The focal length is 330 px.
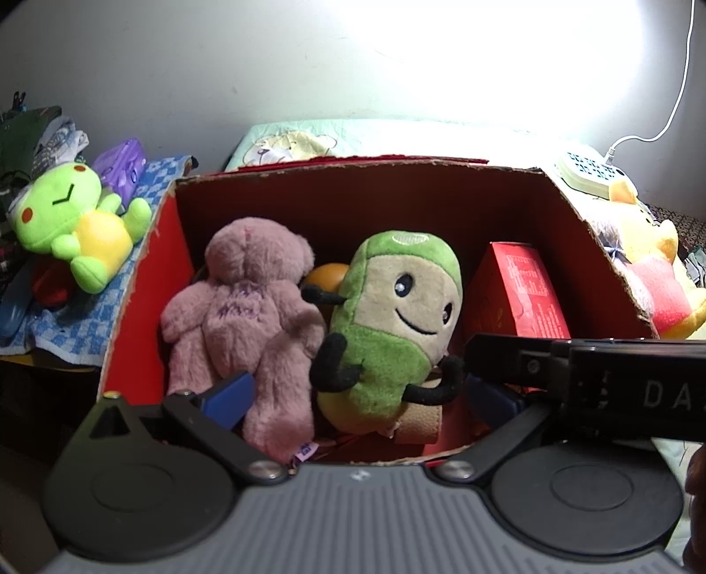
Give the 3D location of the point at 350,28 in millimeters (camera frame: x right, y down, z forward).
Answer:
(-22, -436, 409)

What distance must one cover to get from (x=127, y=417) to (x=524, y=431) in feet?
0.351

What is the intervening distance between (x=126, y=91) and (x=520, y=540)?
75.2cm

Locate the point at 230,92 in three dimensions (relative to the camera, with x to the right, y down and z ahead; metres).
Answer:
(-0.239, -0.363, 0.478)

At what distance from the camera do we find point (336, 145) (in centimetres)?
47.8

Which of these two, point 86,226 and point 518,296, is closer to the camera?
point 518,296

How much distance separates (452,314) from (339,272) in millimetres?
89

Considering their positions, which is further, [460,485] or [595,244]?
[595,244]

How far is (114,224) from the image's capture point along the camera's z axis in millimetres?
298

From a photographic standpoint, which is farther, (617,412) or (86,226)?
(86,226)

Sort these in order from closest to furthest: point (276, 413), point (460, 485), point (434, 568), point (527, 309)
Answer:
point (434, 568) < point (460, 485) < point (276, 413) < point (527, 309)

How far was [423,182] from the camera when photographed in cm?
22.5

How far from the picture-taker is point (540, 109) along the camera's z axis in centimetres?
52.5

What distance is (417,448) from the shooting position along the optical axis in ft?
0.686

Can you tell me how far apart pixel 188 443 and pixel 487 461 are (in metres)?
0.076

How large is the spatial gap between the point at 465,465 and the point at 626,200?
326 millimetres

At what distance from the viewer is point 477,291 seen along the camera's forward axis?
0.253 metres

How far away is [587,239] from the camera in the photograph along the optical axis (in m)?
0.183

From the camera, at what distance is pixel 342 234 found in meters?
0.250

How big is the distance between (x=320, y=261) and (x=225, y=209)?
0.089m

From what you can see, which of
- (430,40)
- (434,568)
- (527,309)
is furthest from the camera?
(430,40)

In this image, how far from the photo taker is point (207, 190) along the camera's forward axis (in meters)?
0.201

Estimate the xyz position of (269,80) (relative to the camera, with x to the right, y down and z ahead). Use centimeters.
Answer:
(-16.5, -37.4, 47.3)
